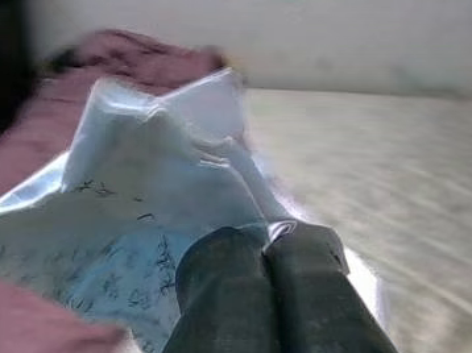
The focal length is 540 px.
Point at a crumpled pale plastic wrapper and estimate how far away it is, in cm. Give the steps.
Location: (129, 215)
Endpoints: (53, 301), (242, 108)
Apparent size = √((242 - 53)² + (301 - 108)²) = 270 px
Real size ≈ 5.6 cm
Distance from the camera = focal length · real size / apparent size = 540 · 5.6 / 270 = 11.2 cm
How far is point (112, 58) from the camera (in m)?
1.284
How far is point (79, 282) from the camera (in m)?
0.111
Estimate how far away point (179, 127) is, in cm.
9.1
